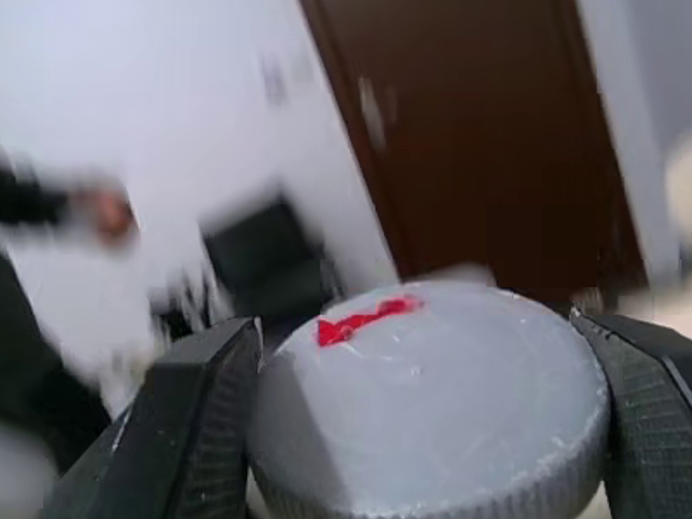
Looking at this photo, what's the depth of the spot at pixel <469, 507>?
It's about 7.2 cm away.

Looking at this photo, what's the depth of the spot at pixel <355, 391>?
It's about 8.9 cm away.

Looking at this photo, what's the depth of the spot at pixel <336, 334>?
It's about 10.2 cm away.

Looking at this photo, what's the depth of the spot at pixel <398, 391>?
It's about 8.8 cm away.

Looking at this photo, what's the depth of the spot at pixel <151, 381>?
It's about 7.7 cm away.

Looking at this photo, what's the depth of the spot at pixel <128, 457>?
It's about 6.5 cm away.

